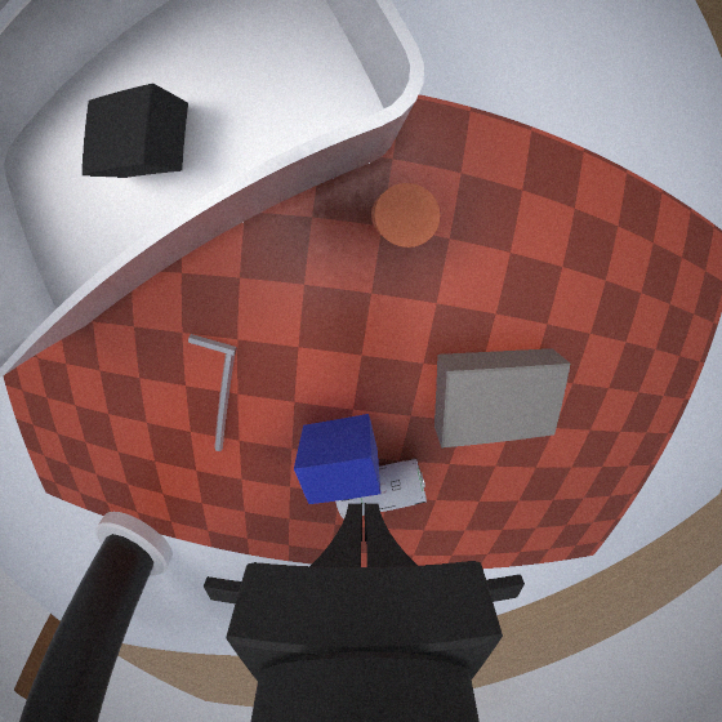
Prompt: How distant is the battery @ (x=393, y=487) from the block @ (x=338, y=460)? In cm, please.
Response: 5.4 centimeters

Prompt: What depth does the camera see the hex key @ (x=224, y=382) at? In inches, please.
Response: 8.7 inches

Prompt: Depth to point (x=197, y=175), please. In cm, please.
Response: 17.1 centimeters

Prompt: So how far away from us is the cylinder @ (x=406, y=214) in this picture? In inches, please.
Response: 6.0 inches

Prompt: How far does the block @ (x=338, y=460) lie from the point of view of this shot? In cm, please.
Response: 19.7 centimeters

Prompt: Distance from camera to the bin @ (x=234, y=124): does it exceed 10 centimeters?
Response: yes

